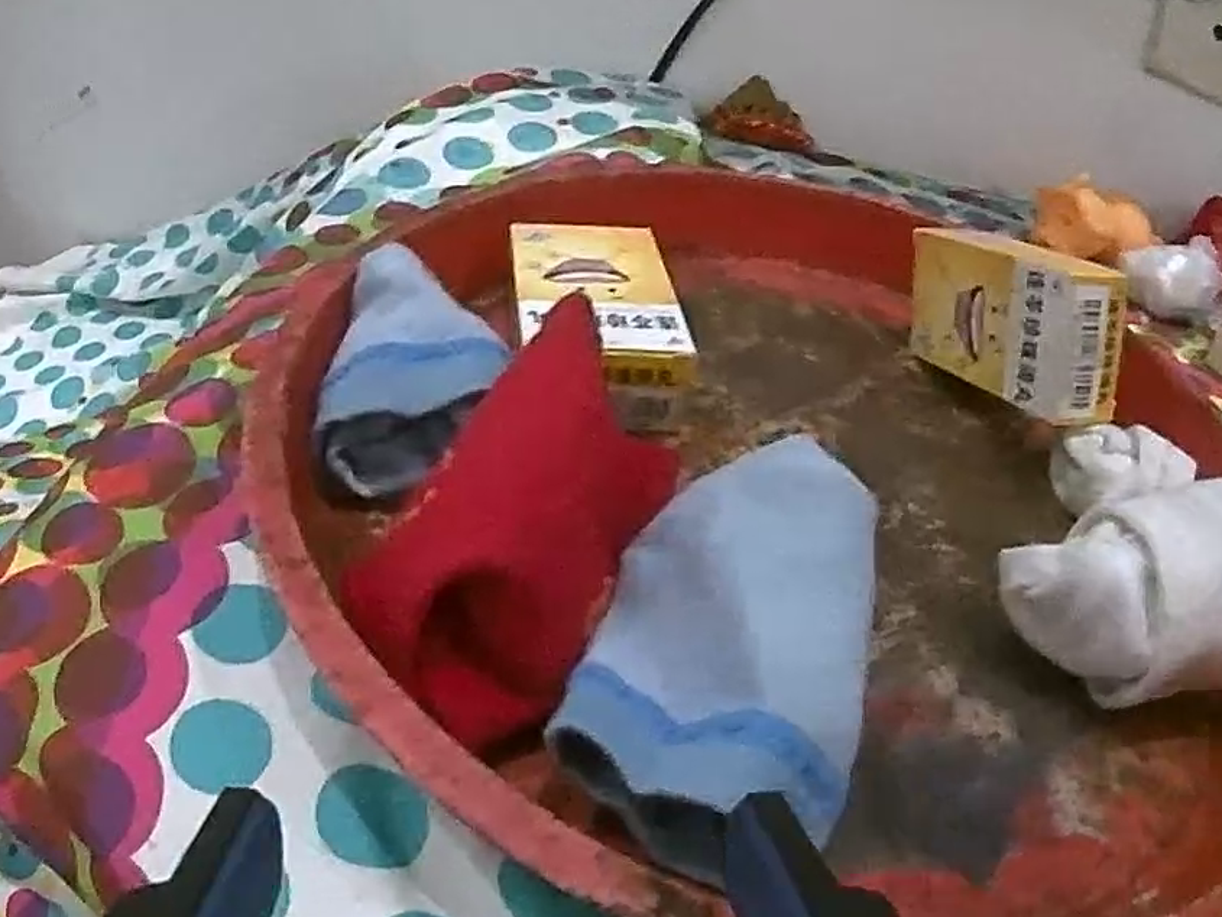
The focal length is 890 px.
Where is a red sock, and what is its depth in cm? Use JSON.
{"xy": [517, 530], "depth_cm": 16.6}
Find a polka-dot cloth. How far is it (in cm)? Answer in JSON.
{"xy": [54, 580], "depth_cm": 21.5}
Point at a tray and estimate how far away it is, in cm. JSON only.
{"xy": [1021, 796], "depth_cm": 17.9}
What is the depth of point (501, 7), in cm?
46.7
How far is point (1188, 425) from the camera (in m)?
0.248
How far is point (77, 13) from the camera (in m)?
0.524
